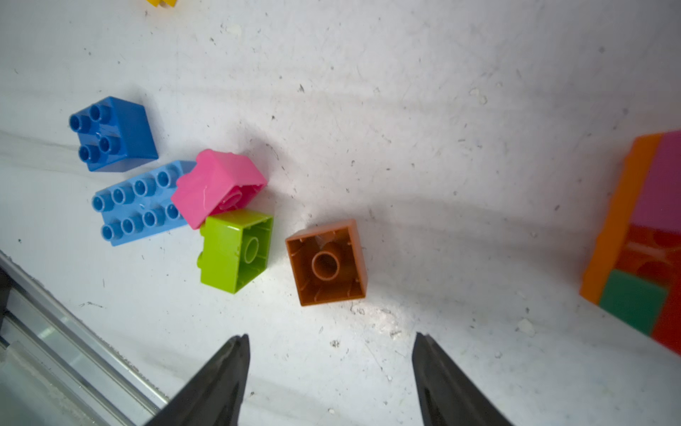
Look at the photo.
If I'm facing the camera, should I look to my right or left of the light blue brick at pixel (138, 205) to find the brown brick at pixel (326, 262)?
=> left
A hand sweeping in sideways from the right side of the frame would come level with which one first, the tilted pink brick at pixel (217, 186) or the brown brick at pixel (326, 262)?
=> the brown brick
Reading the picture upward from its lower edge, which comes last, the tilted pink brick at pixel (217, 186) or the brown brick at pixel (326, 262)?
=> the tilted pink brick
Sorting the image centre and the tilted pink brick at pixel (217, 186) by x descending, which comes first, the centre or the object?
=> the centre
